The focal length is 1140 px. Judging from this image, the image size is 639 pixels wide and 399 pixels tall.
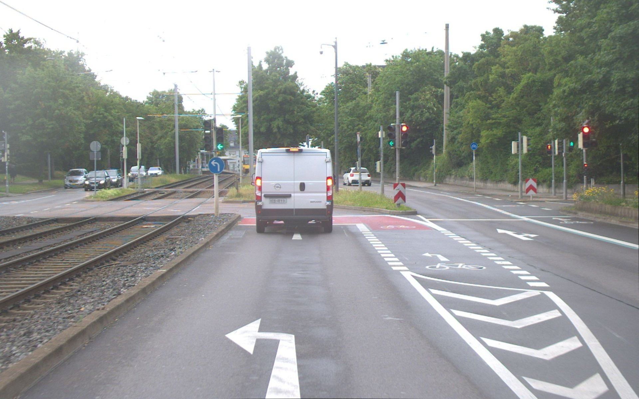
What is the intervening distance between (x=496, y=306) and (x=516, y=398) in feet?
19.2

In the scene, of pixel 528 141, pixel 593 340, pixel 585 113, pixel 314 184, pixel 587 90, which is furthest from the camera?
pixel 528 141

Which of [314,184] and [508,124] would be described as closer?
[314,184]

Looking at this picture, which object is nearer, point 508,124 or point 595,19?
point 595,19

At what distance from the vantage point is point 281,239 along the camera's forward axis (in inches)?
1055

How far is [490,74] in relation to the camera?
251 feet

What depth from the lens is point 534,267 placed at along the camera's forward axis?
19042 mm

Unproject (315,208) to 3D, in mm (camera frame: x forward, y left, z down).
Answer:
(28943, 53, 321)

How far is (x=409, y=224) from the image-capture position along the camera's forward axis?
33.7 metres

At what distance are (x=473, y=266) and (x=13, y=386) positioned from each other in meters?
12.3

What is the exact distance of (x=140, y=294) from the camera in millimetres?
13526

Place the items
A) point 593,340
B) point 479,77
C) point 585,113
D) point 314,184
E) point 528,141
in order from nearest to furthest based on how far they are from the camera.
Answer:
point 593,340, point 314,184, point 585,113, point 528,141, point 479,77

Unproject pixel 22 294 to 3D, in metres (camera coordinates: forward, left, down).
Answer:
(16.94, 4.37, 1.46)

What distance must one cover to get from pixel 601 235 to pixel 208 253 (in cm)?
1092

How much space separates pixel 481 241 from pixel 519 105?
46.1 m

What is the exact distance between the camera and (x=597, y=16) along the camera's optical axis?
42.7m

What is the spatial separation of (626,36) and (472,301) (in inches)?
993

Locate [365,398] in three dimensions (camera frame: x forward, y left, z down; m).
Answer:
(7.95, -0.33, 1.41)

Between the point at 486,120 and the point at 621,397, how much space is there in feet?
202

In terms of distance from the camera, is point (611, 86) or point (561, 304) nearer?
point (561, 304)

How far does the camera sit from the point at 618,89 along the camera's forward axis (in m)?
37.8

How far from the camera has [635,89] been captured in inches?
1482

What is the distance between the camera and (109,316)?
37.1ft
